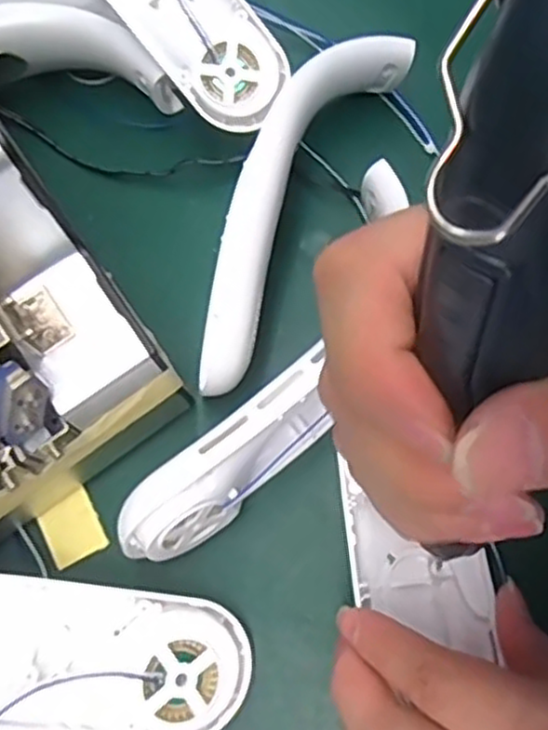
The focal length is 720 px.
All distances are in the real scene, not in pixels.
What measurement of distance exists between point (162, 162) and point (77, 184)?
4.6cm

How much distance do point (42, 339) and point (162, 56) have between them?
0.163 meters

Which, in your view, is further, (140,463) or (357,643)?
(140,463)

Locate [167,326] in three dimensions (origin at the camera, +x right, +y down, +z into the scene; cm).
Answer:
(-5.2, -1.9, 36.1)

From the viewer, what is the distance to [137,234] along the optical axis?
372mm

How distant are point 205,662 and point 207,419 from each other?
4.18 inches

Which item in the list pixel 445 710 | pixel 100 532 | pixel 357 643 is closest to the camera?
pixel 445 710

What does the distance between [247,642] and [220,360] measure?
11.6cm

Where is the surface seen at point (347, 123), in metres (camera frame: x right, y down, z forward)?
(0.039, -0.130, 0.379)

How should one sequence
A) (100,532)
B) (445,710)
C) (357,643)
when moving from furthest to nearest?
(100,532) > (357,643) > (445,710)

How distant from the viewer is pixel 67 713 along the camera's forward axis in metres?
0.279

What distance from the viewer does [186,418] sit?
343mm

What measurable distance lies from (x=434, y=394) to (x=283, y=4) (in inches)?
14.11

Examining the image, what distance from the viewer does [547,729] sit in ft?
0.680

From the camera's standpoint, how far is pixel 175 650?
0.931 ft

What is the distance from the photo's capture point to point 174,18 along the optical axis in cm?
34.5

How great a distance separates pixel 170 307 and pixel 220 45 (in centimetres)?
12.9

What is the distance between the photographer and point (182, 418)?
341 mm

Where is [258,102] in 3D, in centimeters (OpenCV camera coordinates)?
(-0.8, -12.8, 34.8)

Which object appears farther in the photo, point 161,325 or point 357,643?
point 161,325

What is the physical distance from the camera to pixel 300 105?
344 mm

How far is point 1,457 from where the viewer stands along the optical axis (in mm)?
266

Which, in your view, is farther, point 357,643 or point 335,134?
point 335,134
